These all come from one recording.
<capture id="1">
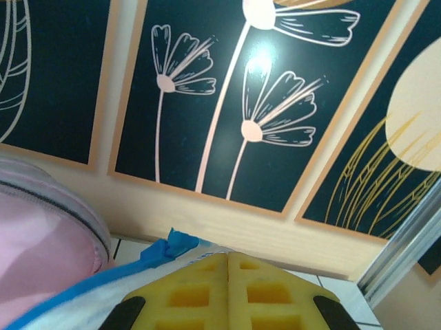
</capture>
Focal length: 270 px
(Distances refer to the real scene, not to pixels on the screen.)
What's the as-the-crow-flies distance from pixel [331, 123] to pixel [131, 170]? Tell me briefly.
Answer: 33.4 centimetres
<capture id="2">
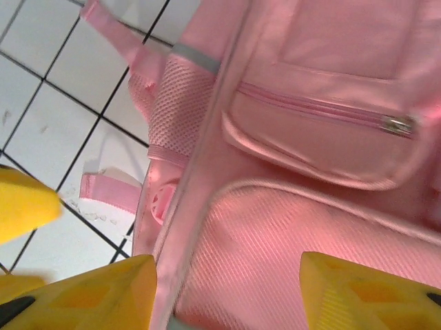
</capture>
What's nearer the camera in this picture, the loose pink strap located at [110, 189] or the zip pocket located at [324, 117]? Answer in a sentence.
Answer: The zip pocket is closer to the camera.
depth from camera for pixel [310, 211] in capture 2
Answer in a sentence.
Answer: It's 14.8 centimetres away.
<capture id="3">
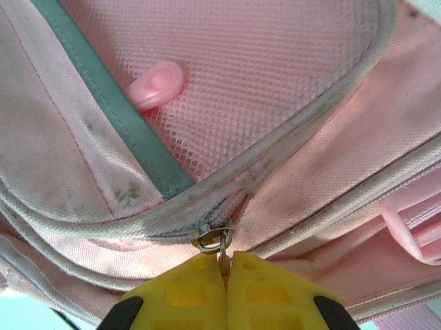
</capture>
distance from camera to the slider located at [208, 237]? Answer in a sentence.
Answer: Its depth is about 9.4 centimetres.
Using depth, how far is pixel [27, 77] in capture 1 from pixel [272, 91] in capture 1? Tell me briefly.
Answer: Around 34.7 centimetres.
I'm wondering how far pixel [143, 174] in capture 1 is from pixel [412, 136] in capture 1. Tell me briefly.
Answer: Roughly 45.9 centimetres.
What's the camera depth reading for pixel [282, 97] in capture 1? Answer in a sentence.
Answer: The depth is 41.2 centimetres.
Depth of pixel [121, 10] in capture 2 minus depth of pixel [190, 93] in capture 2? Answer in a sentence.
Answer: The gap is 8.4 centimetres.
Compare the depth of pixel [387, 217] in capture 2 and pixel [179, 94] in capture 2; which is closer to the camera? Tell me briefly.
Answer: Looks like pixel [387, 217] in capture 2.
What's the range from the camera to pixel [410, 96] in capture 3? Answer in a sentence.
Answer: I'd estimate 9.2 centimetres.
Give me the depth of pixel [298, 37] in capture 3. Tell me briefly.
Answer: About 9.8 centimetres.
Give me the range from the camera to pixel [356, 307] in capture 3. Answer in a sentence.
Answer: The camera is 10.9 centimetres from pixel [356, 307] in capture 3.
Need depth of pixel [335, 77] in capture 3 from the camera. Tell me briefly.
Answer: Looks like 9.0 centimetres.
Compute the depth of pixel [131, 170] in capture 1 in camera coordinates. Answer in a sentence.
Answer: I'd say 45.0 centimetres.
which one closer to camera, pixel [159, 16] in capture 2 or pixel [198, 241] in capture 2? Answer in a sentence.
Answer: It looks like pixel [198, 241] in capture 2 is nearer.
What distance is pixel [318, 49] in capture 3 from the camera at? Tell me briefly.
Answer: Roughly 9.5 centimetres.
